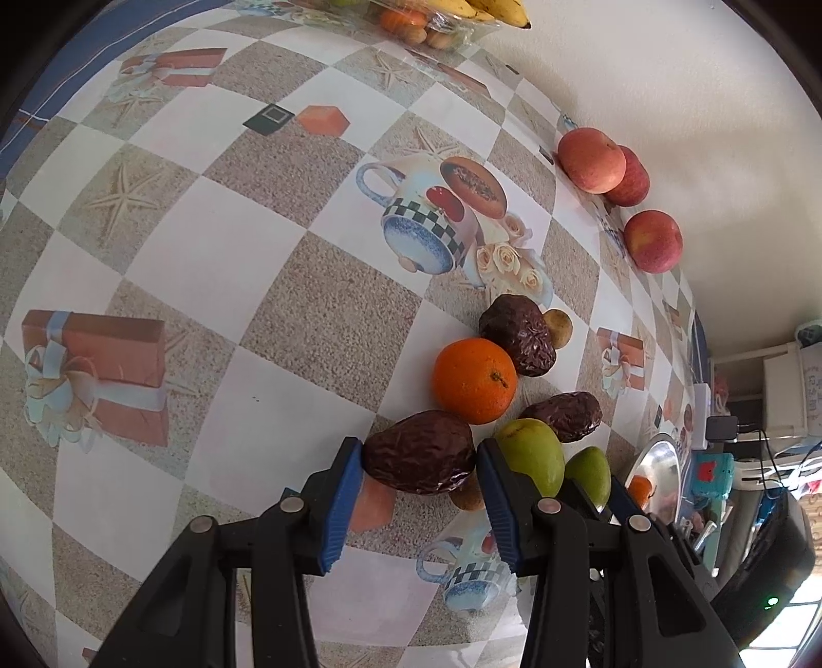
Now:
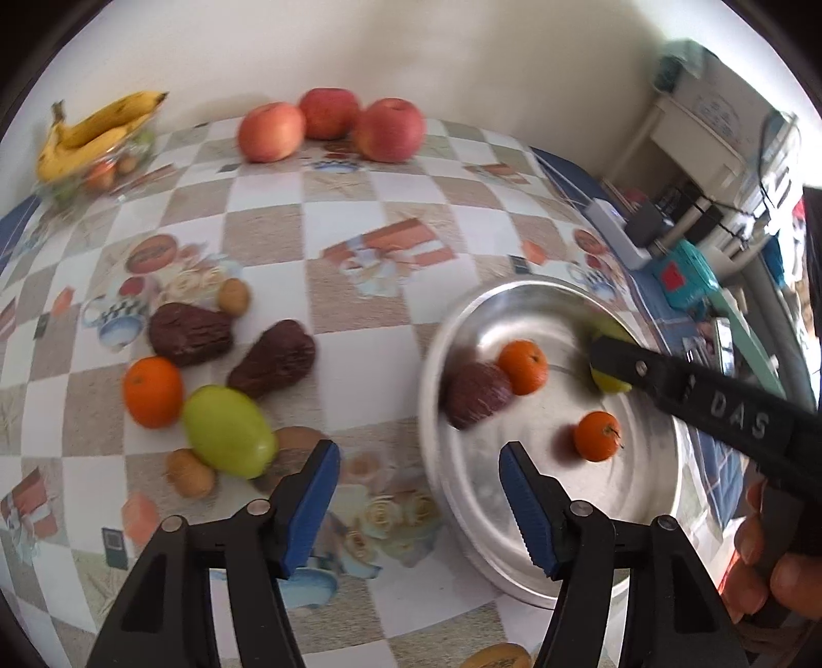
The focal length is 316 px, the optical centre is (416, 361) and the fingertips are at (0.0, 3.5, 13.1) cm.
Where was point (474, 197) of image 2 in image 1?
[664, 341]
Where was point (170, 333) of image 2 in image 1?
[531, 341]
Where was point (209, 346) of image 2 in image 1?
[538, 371]
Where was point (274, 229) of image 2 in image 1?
[580, 275]
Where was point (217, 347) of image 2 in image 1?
[538, 373]
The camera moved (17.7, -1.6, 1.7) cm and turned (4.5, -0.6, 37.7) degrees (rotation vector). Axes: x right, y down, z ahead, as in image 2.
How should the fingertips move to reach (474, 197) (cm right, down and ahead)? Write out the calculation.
Match in image 1: (664, 341)
Lens distortion: too large to triangulate
Depth by eye ≈ 28.7 cm
Right of the camera ≈ 5.9 cm
Down from the camera ≈ -16.8 cm
Offset = (right, down, depth) - fingertips = (5.9, -16.8, 28.7) - (0.0, 3.5, 13.1) = (5.9, -20.3, 15.6) cm
Between the fingers? no
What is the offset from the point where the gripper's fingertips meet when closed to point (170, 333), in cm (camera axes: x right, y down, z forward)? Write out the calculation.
Match in image 1: (531, 341)
Lens distortion: too large to triangulate
Depth by eye ≈ 13.3 cm
Right of the camera ≈ -13.4 cm
Down from the camera ≈ -1.6 cm
Offset = (right, down, depth) - fingertips = (-13.4, -1.6, 13.3) - (0.0, 3.5, 13.1) = (-13.4, -5.1, 0.2) cm
Between the fingers? no
